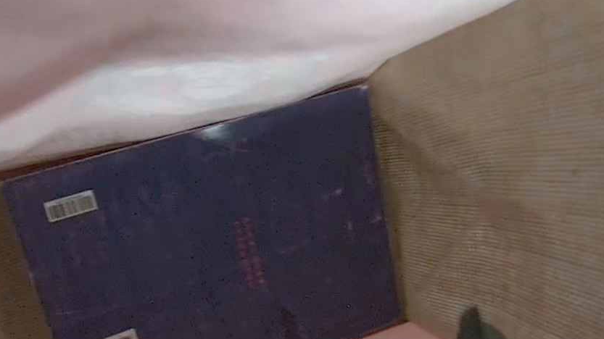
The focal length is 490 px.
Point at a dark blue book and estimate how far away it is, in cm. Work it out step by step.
Pixel: (206, 244)
Endpoints: (44, 309), (384, 218)
Size in pixels = sqrt((384 - 44)^2 + (309 - 218)^2) = 352 px
Actual size ≈ 18.6 cm
Distance = focal length * actual size / size in pixels = 490 * 18.6 / 352 = 25.9 cm
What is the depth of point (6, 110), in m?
0.135
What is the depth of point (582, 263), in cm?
17.9
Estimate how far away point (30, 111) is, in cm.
14.4
